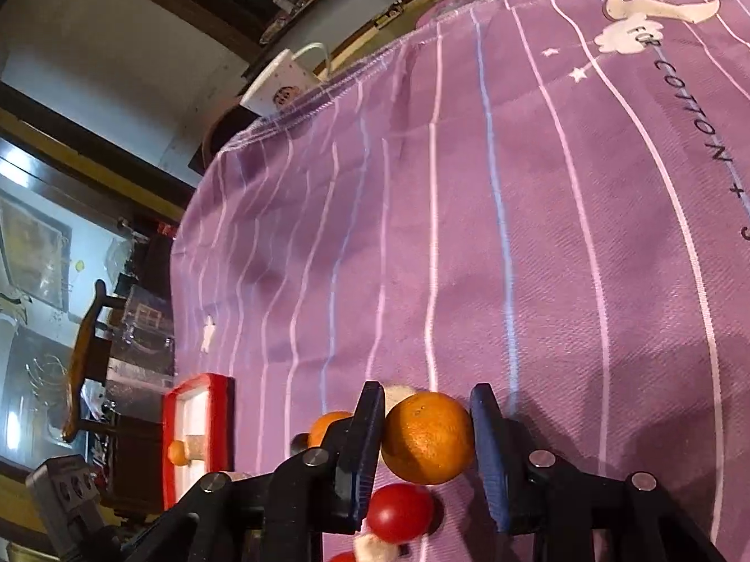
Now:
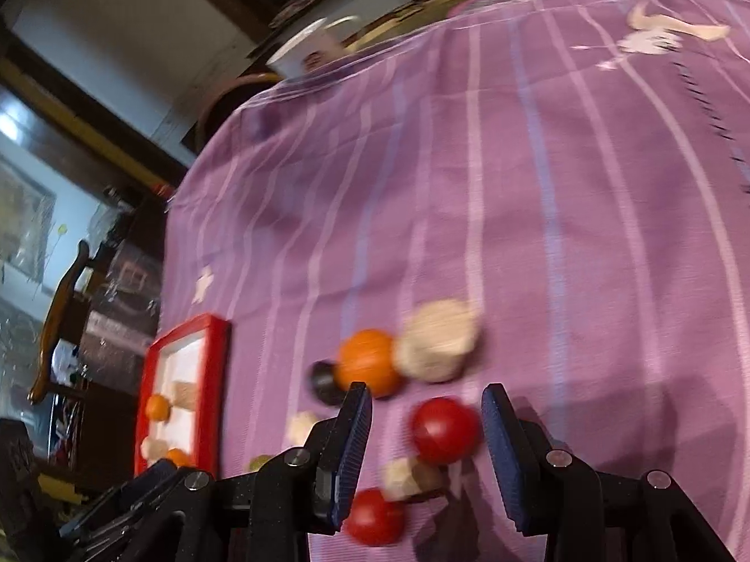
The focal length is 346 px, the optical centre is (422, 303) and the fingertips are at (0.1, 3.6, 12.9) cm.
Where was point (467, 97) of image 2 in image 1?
[430, 131]
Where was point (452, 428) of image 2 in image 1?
[410, 512]
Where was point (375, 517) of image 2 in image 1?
out of view
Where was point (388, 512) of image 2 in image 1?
out of view
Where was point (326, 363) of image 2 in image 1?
[309, 435]
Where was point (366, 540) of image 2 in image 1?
out of view
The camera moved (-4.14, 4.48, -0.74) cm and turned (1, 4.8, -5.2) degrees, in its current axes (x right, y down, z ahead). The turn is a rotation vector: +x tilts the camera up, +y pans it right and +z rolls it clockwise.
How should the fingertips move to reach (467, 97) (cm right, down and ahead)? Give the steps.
Same point in image 1: (430, 131)
Lens distortion: too large to triangulate
Estimated depth ≈ 24.4 cm
Right of the camera ≈ 3.7 cm
Down from the camera ≈ -16.7 cm
From the fingertips = (right, down, depth) - fingertips = (3.7, -16.7, 24.4) - (0.1, 3.6, 12.9) = (3.6, -20.3, 11.5) cm
If I closed now, would that point be between the fingertips? no
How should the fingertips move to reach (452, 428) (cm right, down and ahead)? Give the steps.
Same point in image 1: (410, 512)
Lens distortion: too large to triangulate
Estimated depth ≈ 13.6 cm
Right of the camera ≈ 1.3 cm
Down from the camera ≈ 5.2 cm
From the fingertips = (right, down, depth) - fingertips = (1.3, 5.2, 13.6) - (0.1, 3.6, 12.9) = (1.2, 1.6, 0.7) cm
If I closed now, would that point be between the fingertips? maybe
